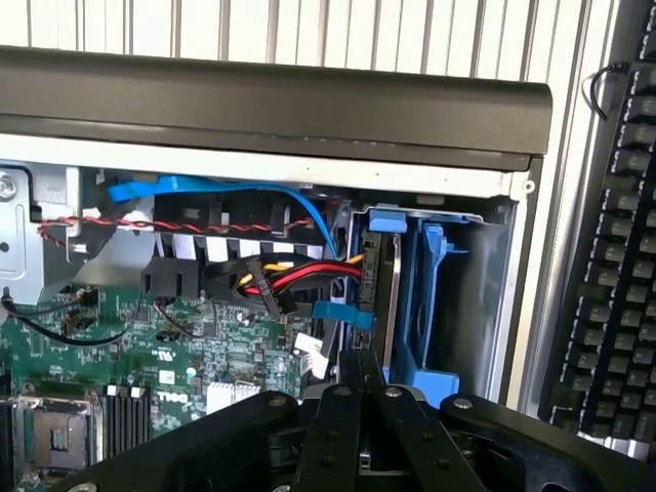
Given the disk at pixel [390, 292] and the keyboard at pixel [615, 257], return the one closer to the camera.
The disk.

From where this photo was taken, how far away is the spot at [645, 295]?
302 millimeters.

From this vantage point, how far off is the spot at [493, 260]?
203 millimeters.

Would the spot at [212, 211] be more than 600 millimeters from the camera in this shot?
No.

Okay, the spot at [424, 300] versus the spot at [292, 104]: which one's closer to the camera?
The spot at [292, 104].

